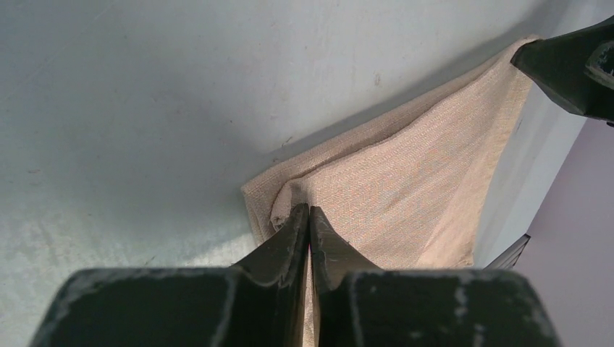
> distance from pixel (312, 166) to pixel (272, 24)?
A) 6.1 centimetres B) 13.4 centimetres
A)
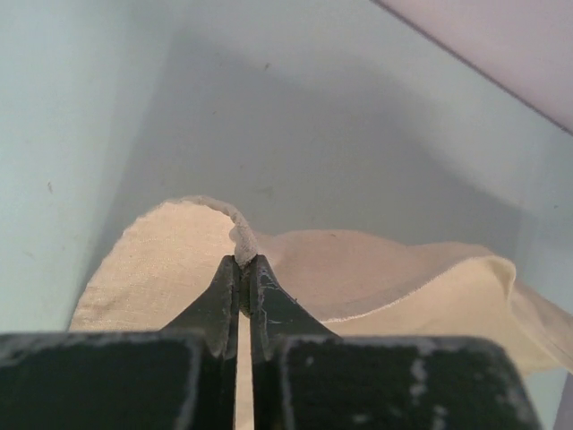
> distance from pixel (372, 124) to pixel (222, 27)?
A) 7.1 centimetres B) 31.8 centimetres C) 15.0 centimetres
C)
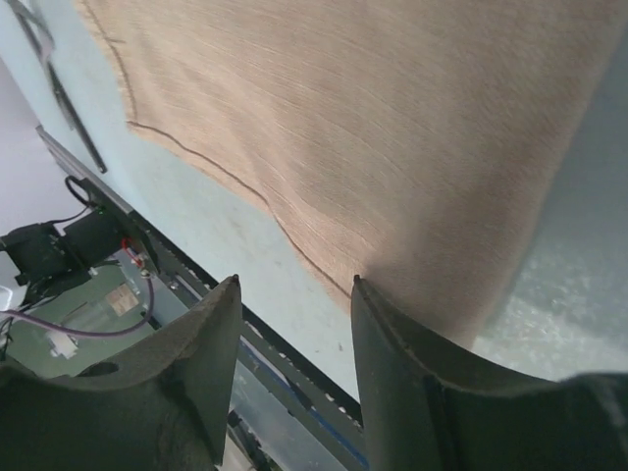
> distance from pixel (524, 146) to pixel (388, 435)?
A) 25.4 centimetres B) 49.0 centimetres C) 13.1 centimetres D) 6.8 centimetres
D)
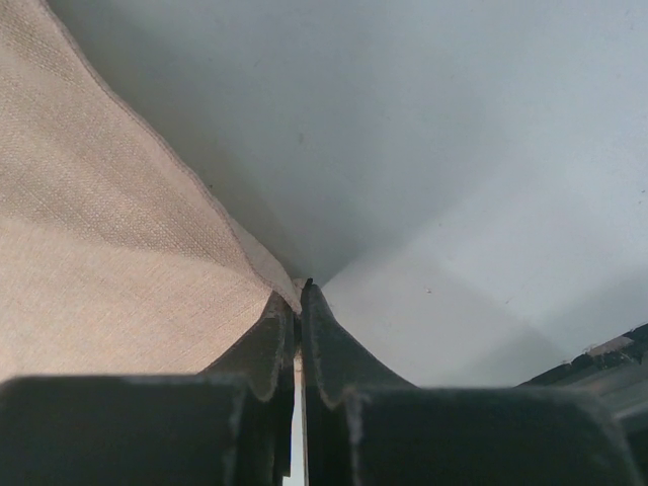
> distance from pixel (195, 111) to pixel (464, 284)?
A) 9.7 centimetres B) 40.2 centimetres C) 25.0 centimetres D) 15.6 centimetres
A)
